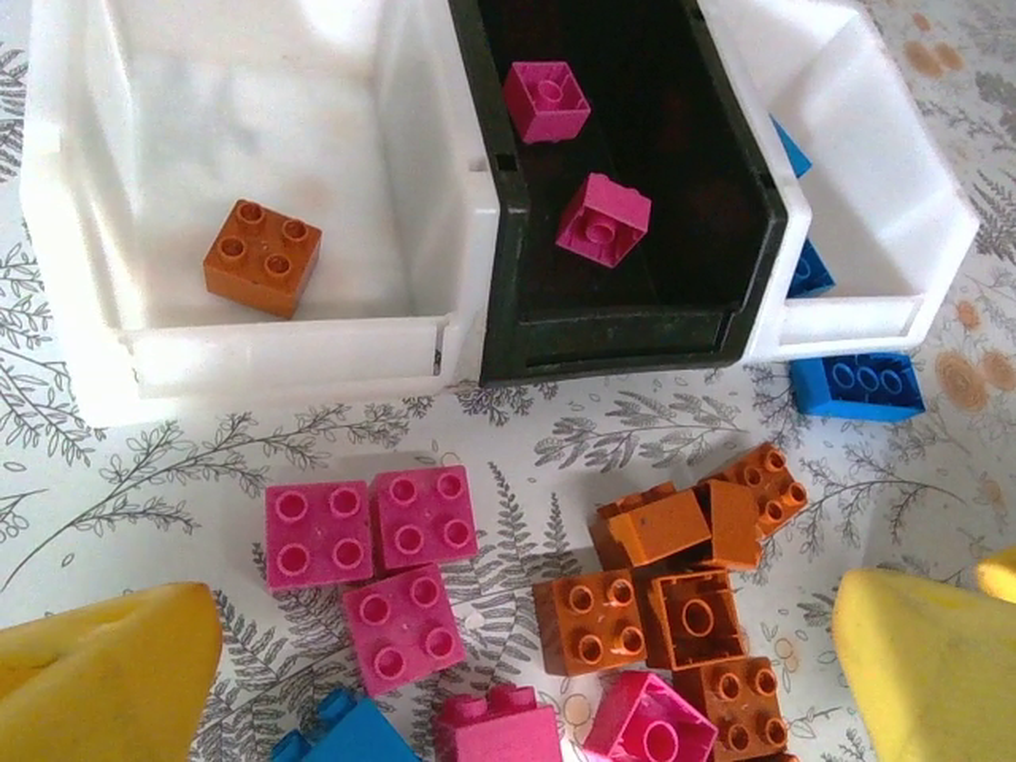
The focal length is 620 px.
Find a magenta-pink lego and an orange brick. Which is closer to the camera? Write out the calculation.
Magenta-pink lego: at (315, 523), depth ≈ 19.3 cm
Orange brick: at (262, 254), depth ≈ 21.9 cm
Compare the depths: 19.3 < 21.9
Answer: magenta-pink lego
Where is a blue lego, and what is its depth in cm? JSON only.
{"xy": [859, 388], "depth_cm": 30.1}
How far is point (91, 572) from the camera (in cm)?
18.5
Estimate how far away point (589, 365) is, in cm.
23.7
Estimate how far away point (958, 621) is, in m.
0.07
